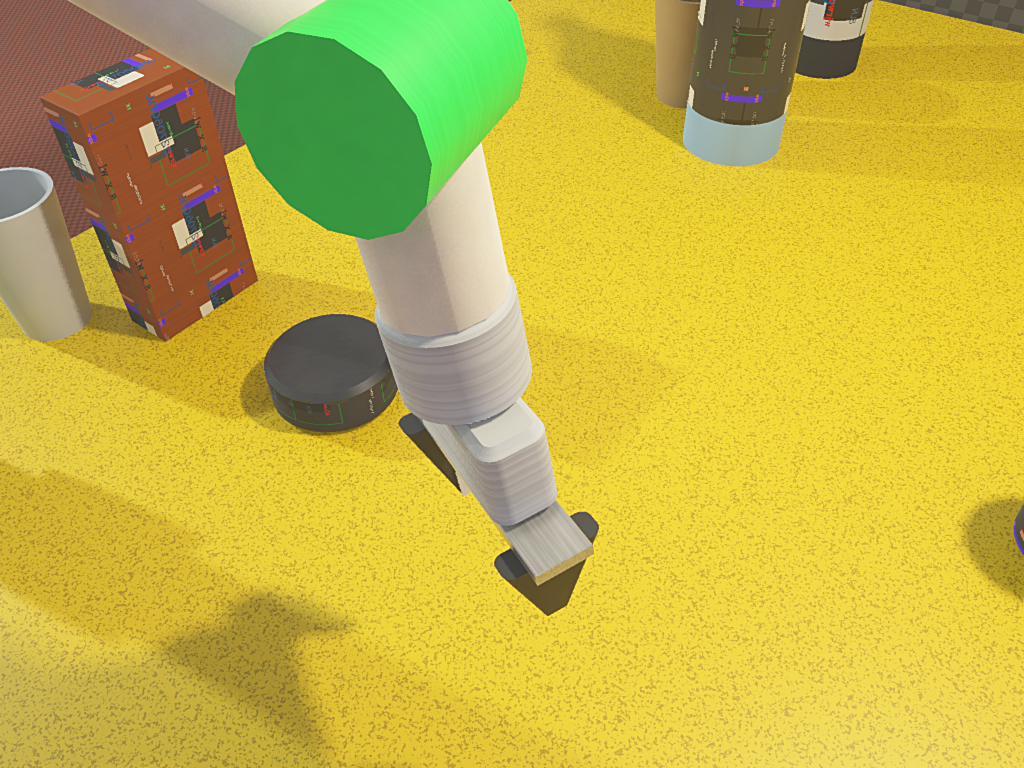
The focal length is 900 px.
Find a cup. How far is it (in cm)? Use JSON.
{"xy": [38, 258], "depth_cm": 60.4}
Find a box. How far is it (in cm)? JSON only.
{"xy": [155, 188], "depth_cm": 58.9}
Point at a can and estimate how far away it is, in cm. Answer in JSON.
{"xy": [330, 373], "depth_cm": 57.3}
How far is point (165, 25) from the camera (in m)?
0.237
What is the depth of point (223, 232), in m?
0.650
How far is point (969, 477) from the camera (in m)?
0.548
